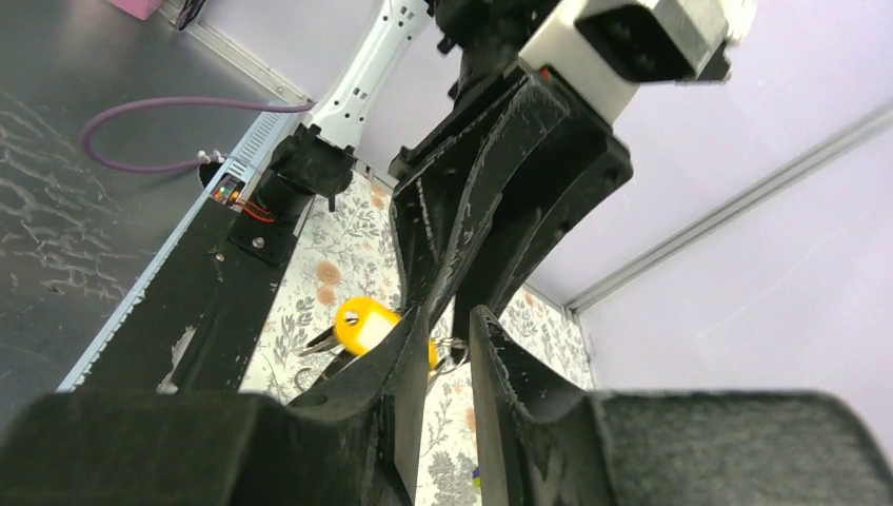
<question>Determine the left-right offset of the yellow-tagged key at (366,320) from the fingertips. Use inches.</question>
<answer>1.2 inches left, roughly.</answer>
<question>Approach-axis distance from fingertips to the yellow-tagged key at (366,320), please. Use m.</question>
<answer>Roughly 0.010 meters ahead of the tips.</answer>
